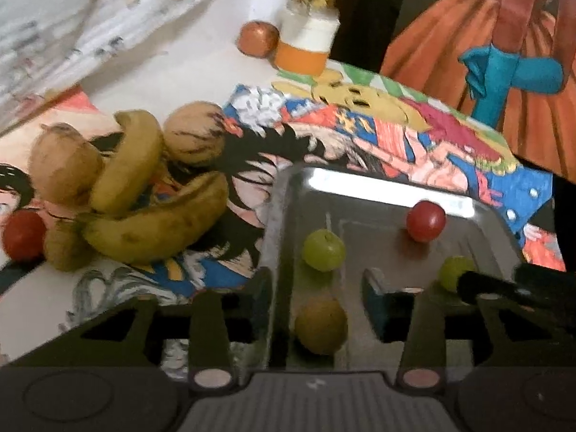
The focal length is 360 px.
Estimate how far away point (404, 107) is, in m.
0.50
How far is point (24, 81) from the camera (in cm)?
19.5
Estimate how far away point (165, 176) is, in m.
0.25
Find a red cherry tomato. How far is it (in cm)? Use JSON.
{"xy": [426, 219], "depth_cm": 24.8}
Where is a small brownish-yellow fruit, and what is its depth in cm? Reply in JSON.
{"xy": [64, 165], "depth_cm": 17.1}
